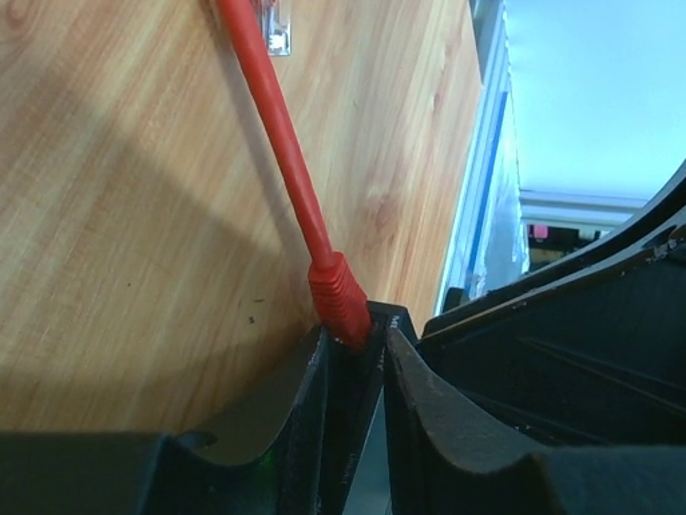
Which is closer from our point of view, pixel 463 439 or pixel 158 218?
pixel 463 439

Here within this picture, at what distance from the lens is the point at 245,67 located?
10.5 centimetres

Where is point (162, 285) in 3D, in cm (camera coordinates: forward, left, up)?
(9.9, 3.4, -0.5)

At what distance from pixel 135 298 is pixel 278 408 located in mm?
32

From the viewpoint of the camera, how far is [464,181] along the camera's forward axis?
0.333 m

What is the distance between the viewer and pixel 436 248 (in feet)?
0.948

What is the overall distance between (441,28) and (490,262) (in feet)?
0.760

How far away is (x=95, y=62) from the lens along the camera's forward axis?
80mm

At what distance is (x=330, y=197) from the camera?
160mm

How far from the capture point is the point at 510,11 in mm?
386

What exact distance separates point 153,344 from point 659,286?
0.122m

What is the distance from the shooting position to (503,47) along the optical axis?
400mm

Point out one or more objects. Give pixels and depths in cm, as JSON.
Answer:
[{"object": "red plug", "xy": [338, 297], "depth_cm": 13.7}]

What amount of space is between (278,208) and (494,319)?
0.070 meters

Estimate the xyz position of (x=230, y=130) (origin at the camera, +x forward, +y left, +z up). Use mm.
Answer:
(112, 24, 27)

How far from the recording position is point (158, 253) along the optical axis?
97 millimetres

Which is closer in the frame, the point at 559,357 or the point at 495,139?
the point at 559,357

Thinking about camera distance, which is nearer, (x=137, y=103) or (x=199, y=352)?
(x=137, y=103)
